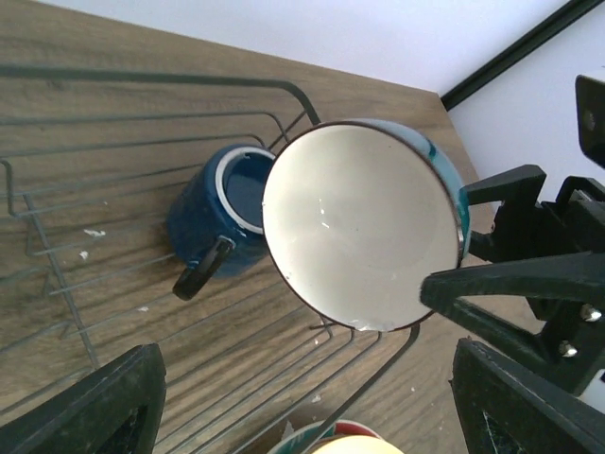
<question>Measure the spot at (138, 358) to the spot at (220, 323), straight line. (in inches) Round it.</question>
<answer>10 in</answer>
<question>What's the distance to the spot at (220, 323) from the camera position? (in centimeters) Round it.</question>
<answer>33 cm</answer>
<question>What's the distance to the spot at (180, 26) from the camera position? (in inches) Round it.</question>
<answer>17 in</answer>
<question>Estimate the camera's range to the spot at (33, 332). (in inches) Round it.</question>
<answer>10 in</answer>
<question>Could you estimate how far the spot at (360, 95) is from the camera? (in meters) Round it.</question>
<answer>0.62 m</answer>
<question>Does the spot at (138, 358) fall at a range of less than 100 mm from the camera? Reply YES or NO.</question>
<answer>YES</answer>
